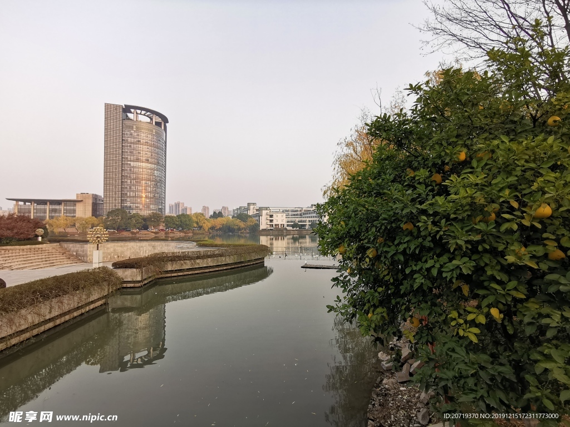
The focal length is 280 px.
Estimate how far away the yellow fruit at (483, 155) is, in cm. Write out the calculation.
Endpoints: (477, 153), (491, 157)
Real span ≈ 12.7 cm
Span in the image = sqrt((491 - 477)^2 + (157 - 153)^2) = 15 px
Distance from the camera = focal length * real span / span in the image = 280 * 12.7 / 15 = 237.1 cm
